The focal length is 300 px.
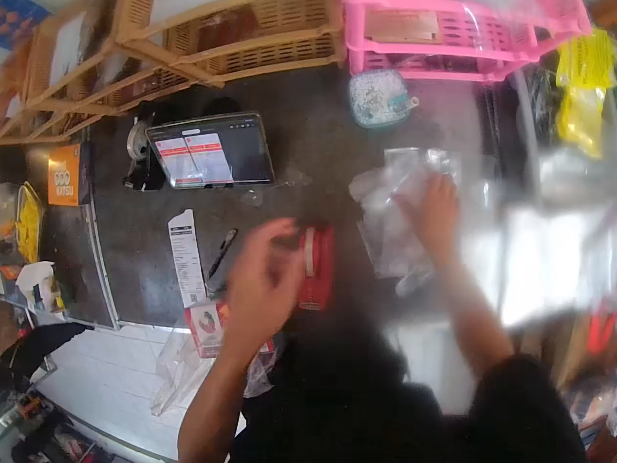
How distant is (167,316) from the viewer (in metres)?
0.720

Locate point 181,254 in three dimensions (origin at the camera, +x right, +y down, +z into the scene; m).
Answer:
(-0.307, 0.056, 0.678)

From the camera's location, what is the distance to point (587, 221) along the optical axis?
444 mm

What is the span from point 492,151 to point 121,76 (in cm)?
77.6

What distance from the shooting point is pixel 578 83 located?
1.131 ft

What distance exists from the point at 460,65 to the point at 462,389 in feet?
2.016

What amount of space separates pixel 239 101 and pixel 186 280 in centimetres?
42.8

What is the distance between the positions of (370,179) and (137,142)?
0.492 meters

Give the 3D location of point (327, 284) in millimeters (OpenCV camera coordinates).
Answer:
(37, 108, 607)

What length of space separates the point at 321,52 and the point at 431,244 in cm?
44.7

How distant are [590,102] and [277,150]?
673 mm

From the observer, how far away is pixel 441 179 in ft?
1.719

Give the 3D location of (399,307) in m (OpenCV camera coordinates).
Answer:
(0.178, 0.154, 0.569)

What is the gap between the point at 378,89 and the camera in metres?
0.458

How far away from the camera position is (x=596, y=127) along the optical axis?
0.372 meters

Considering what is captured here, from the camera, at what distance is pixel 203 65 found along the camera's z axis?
1.698ft

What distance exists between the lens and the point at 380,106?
18.20 inches

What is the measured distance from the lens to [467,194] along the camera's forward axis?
0.536m
